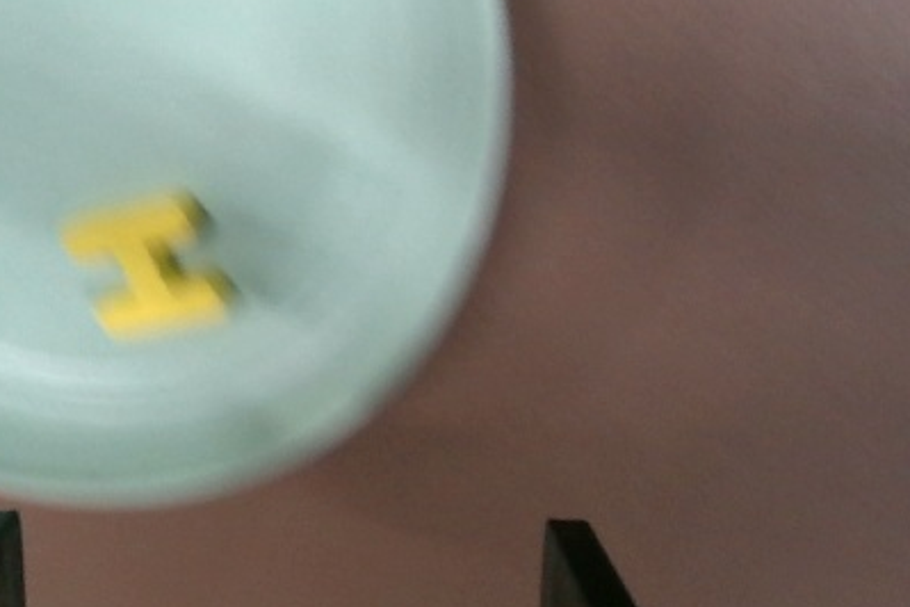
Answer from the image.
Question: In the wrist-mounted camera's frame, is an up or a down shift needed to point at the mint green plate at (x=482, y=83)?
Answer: Up

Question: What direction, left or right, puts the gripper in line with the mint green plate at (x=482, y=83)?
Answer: Right

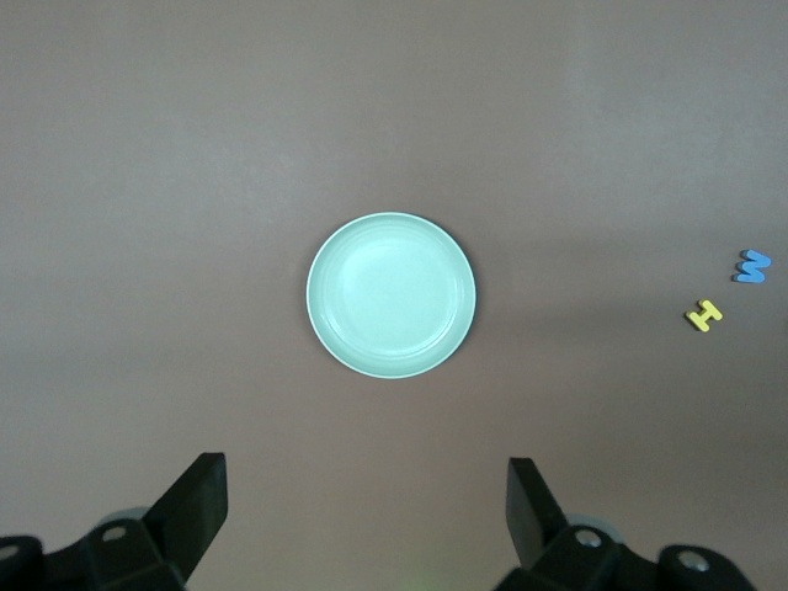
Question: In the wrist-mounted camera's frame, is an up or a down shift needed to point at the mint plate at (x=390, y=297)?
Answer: Up

